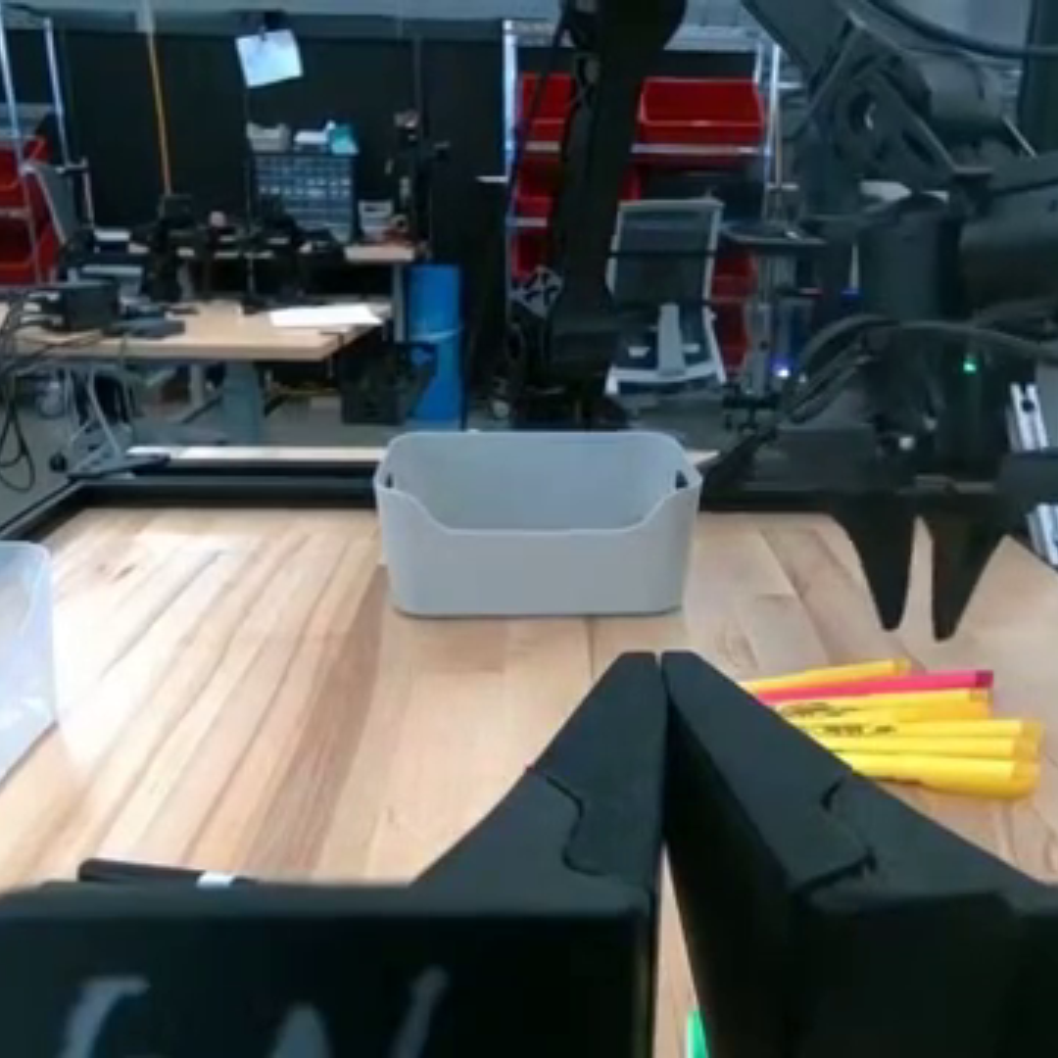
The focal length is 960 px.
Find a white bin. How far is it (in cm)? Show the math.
Position in the image: (521, 542)
Edge pixels: (380, 524), (692, 524)
Span in pixels = 692 − 380 = 312 px
Actual span ≈ 18.4 cm
Distance = focal length × actual span ÷ span in pixels = 960 × 18.4 ÷ 312 = 56.6 cm
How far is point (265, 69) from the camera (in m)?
3.591
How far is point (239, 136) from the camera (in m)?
3.668
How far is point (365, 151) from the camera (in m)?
3.736
